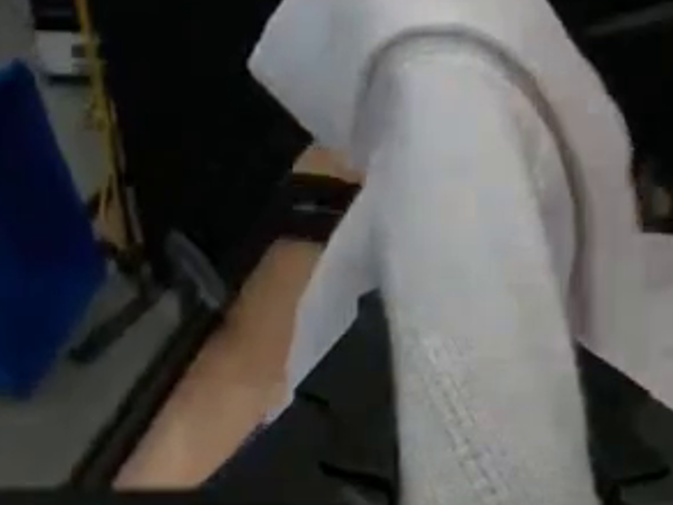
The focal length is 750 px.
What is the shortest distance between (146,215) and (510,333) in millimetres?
1652

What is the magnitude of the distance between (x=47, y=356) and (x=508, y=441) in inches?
67.93

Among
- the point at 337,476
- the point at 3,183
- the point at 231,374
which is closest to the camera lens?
the point at 337,476

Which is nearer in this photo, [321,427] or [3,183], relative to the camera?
[321,427]

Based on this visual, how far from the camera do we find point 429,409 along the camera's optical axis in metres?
0.072

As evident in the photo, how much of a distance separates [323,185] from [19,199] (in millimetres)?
1037

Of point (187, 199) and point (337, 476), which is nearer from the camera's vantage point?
point (337, 476)

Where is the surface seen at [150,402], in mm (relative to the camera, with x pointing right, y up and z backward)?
(-127, -103, -528)

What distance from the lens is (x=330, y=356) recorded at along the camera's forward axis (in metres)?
0.085

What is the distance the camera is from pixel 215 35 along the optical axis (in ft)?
4.221

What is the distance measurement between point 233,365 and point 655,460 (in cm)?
51.4

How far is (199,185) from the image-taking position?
1541 millimetres

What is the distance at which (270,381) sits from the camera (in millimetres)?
546

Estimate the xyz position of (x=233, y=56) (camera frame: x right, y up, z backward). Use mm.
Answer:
(-179, 343, -1295)

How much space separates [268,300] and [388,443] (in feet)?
1.820

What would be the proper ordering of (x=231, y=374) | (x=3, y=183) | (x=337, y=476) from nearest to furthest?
(x=337, y=476), (x=231, y=374), (x=3, y=183)

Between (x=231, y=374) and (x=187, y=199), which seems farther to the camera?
(x=187, y=199)

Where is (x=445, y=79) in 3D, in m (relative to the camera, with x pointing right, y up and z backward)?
(0.015, 0.024, -0.103)

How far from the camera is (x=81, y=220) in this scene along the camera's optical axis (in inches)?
69.67

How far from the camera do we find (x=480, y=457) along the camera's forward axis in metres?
0.068

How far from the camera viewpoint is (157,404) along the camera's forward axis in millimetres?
530

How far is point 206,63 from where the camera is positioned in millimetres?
1331
